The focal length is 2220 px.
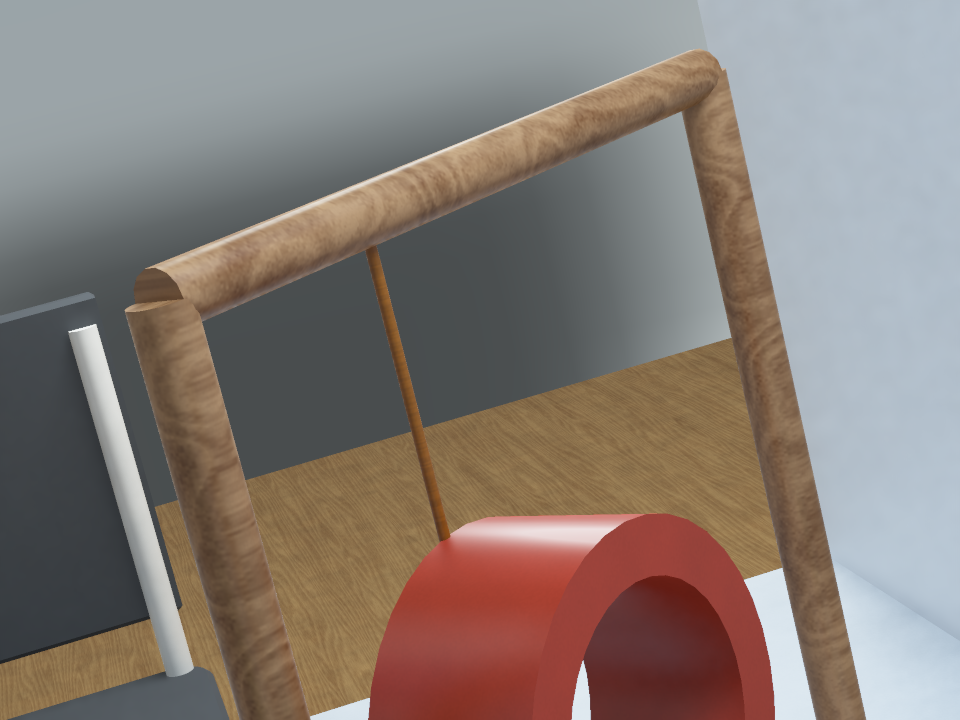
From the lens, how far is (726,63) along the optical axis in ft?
3.54

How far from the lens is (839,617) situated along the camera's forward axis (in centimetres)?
67.9

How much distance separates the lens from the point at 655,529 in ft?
1.76

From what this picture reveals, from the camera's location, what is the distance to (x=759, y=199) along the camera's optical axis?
108.8 cm

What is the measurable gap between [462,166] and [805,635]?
0.21 m

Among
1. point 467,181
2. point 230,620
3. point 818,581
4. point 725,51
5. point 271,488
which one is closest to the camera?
point 230,620

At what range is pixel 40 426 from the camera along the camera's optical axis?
2.14m

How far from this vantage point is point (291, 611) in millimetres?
3852

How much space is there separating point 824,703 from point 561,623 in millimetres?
206

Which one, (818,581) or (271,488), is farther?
(271,488)

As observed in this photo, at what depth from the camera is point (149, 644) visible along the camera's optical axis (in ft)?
12.67

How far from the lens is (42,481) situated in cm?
215.1

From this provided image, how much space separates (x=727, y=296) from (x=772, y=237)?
435 mm

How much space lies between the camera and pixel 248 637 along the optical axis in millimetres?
487

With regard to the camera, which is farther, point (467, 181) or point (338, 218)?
point (467, 181)

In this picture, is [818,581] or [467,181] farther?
[818,581]

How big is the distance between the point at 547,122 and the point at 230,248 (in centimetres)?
12.3

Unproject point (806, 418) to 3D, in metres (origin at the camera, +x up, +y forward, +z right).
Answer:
(-0.029, 1.113, 0.164)

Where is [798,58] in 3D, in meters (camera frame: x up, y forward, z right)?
(0.134, 0.983, 0.141)

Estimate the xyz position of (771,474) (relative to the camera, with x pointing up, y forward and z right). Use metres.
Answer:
(-0.035, 0.669, 0.088)

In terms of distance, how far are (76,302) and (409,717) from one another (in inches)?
65.55

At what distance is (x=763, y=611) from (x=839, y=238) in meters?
0.20

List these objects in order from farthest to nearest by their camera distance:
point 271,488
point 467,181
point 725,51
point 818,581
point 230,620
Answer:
point 271,488
point 725,51
point 818,581
point 467,181
point 230,620
